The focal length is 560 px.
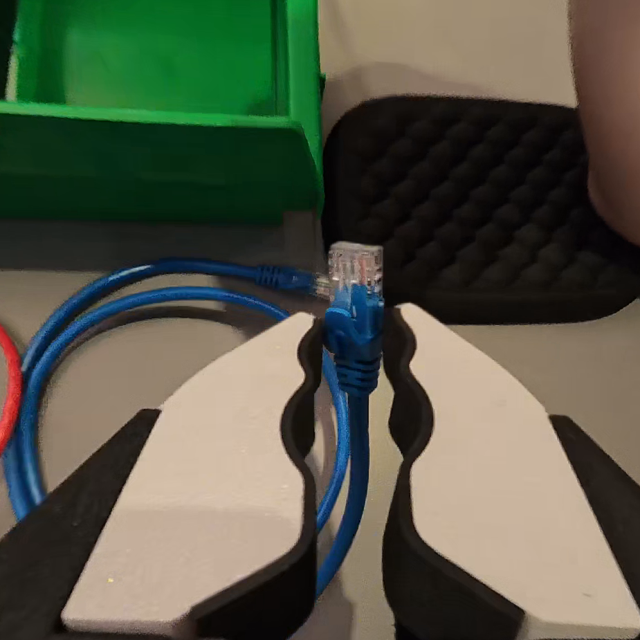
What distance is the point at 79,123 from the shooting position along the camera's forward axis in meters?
0.193

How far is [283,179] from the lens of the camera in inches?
9.35

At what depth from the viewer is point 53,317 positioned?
25.8 centimetres

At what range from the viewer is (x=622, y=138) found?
237mm

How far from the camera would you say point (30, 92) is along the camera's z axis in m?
0.300

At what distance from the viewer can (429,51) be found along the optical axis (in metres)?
0.339

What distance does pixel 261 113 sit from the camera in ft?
1.020

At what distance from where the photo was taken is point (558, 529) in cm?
7.1
